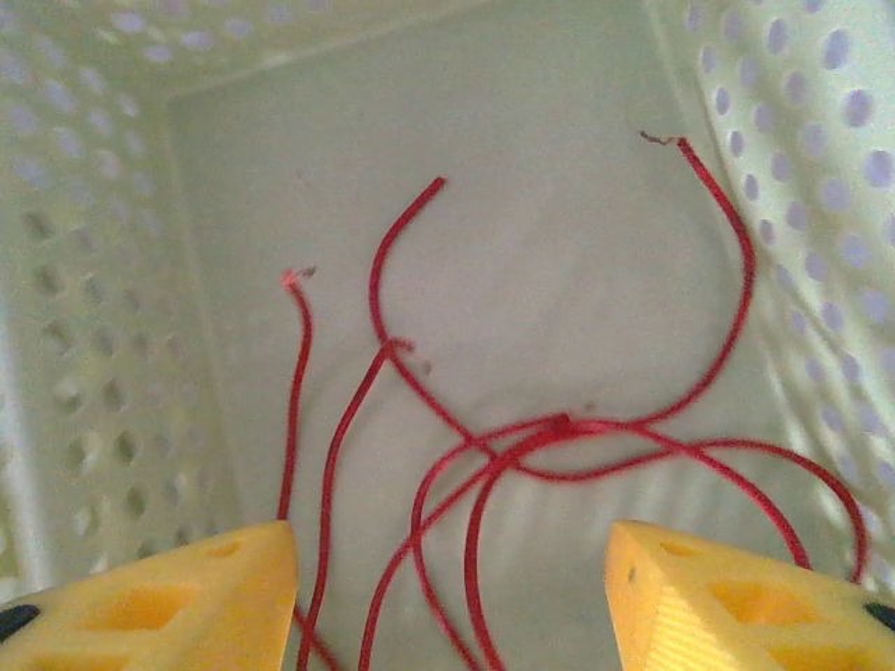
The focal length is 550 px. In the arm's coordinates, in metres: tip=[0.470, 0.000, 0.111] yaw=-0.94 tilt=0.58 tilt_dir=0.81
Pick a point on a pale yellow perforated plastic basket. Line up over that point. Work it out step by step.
Pale yellow perforated plastic basket: pixel (83, 280)
Spot straight below the gripper: (481, 479)
Offset right in the picture ≈ -0.099 m
Offset up in the picture ≈ 0.058 m
Picture right, in the arm's axes = (cos(yaw), sin(yaw)) = (cos(-0.94), sin(-0.94)) = (0.590, -0.808)
Picture up, in the arm's axes = (-sin(yaw), cos(yaw)) = (0.808, 0.590)
Move = offset right · picture right + offset up · picture up = -0.099 · (0.590, -0.808) + 0.058 · (0.808, 0.590) = (-0.012, 0.114) m
New position = tip + move = (0.470, 0.000) + (-0.012, 0.114) = (0.458, 0.114) m
Distance to move = √((-0.012)² + 0.114²) = 0.115 m
Already lined up (within 0.02 m)? 0.115 ≥ 0.02, so no
